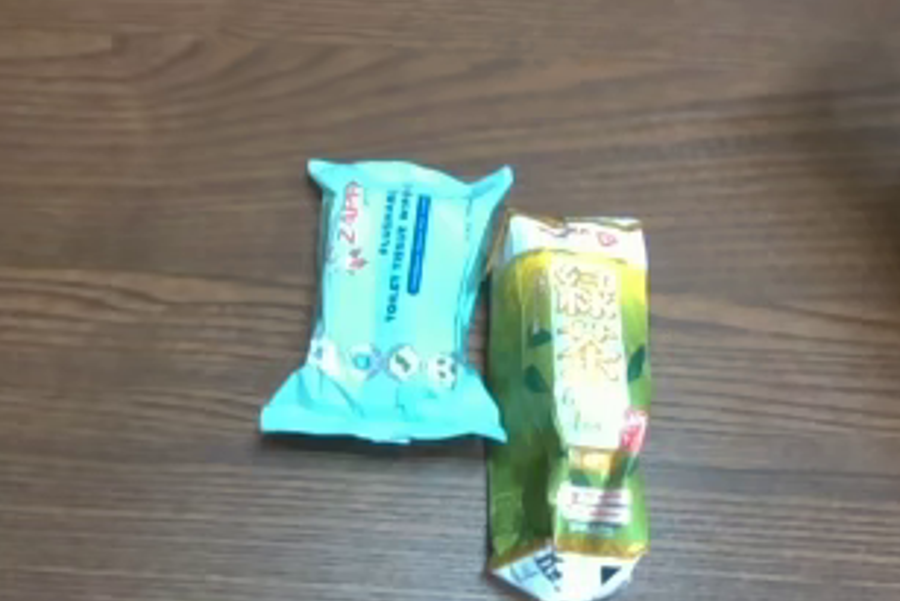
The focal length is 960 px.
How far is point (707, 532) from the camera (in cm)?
35.1
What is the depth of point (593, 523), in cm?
31.1
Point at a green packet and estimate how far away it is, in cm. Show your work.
Position in the image: (573, 379)
Opposite edges: (502, 414), (646, 414)
Size in the image = 646 - 502 = 144 px
Actual size ≈ 5.1 cm
Depth = focal length * actual size / size in the image = 960 * 5.1 / 144 = 34.0 cm
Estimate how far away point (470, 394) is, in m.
0.34
